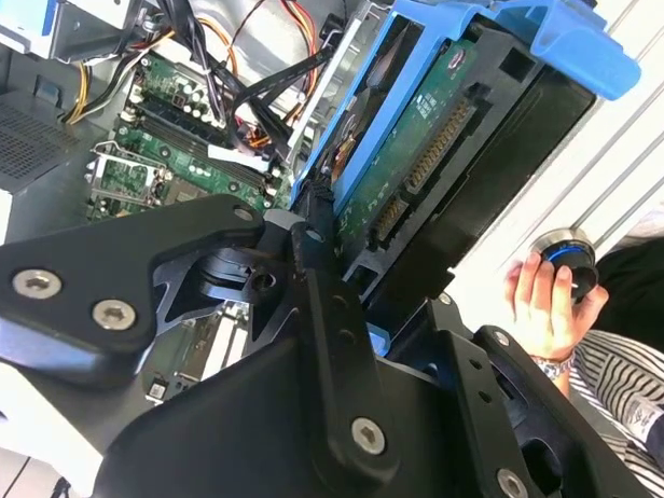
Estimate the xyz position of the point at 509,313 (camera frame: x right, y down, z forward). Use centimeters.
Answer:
(21.2, 7.7, 51.2)

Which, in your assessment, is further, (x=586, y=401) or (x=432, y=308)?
(x=586, y=401)

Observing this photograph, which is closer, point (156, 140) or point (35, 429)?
point (35, 429)

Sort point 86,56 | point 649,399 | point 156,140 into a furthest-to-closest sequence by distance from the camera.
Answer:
point 649,399, point 156,140, point 86,56

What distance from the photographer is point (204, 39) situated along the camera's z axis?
0.32 m

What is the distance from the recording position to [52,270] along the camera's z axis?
0.07m

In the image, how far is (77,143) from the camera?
38.0 cm

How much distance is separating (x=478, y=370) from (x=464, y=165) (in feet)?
0.15

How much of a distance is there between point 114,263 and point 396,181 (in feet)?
0.24

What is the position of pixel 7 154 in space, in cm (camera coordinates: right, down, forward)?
(-25.1, -7.3, 32.3)

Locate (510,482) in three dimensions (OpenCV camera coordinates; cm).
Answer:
(2.8, 3.7, 6.7)

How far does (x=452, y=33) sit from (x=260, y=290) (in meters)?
0.08

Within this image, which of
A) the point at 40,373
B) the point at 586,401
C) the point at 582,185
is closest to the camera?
the point at 40,373

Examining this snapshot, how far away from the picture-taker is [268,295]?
109 mm

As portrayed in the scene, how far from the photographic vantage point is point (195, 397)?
0.06m

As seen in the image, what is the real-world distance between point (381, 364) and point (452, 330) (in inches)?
1.25

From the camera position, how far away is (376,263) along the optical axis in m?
0.12

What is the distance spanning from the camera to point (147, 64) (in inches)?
14.89

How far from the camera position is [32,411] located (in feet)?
0.20

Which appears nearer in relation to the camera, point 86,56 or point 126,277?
point 126,277

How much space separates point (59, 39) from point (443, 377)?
287 millimetres

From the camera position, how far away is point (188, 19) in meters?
0.30

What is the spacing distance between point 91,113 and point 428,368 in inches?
17.07
